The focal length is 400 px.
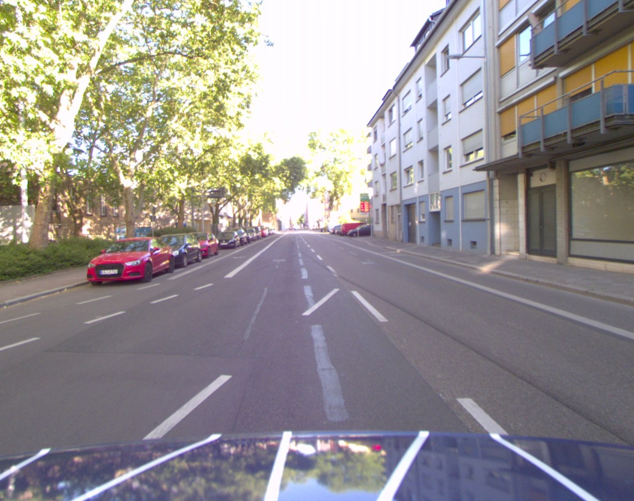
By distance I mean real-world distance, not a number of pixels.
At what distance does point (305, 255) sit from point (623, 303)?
15526mm

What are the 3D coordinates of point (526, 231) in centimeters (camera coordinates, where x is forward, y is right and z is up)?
(1572, 773, 75)

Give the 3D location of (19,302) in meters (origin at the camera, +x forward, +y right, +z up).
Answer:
(9.52, -7.38, -1.27)

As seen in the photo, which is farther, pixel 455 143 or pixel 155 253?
pixel 455 143

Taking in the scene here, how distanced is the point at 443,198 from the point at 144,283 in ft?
58.3

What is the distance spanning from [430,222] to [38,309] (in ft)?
74.0

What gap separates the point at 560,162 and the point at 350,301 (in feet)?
30.5

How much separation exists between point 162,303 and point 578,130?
1118 cm

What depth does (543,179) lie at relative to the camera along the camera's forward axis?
14.8 m

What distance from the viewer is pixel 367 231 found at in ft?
179

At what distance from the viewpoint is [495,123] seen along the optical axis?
17470 mm

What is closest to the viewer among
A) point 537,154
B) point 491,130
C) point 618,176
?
point 537,154

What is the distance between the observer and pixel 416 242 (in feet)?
96.5

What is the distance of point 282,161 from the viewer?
46788mm

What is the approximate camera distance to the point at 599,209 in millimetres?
13440

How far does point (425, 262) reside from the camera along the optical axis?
1847 cm

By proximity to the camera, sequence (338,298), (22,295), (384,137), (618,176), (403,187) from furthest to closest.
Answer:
(384,137), (403,187), (618,176), (22,295), (338,298)

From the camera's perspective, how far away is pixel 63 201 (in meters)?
40.0

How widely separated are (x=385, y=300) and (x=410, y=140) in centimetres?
2391

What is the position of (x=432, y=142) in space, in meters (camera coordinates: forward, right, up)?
(25.55, 7.11, 6.81)

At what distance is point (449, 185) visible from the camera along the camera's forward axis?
22.8 metres

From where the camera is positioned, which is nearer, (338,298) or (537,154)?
(338,298)

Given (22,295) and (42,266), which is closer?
(22,295)
